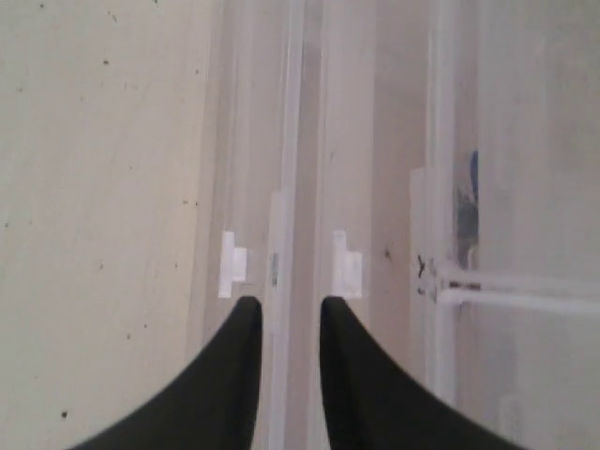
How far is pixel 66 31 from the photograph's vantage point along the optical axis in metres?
0.211

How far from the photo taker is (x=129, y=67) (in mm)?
229

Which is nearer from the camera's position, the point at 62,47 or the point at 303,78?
the point at 62,47

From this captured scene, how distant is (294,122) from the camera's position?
0.889 feet

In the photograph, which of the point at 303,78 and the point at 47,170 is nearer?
the point at 47,170

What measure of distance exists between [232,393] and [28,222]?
0.529 feet

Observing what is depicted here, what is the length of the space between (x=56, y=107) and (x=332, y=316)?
0.168 metres

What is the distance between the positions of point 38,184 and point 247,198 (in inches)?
4.09

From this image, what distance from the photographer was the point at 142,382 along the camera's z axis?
0.723ft

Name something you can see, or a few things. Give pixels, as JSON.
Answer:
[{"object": "keys", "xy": [468, 201]}, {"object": "drawer", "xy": [524, 169]}]

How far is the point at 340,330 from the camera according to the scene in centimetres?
9.7

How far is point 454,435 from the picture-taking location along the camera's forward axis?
0.205 ft

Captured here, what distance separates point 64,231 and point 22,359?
54mm

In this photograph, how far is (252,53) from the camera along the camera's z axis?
0.275 meters

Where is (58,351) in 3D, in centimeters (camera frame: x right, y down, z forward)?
(-10.3, 6.3, 19.9)

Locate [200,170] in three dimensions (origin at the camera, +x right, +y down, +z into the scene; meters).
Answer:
(-0.053, -0.018, 0.248)

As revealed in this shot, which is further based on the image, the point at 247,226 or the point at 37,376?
the point at 247,226

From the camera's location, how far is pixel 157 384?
225 millimetres
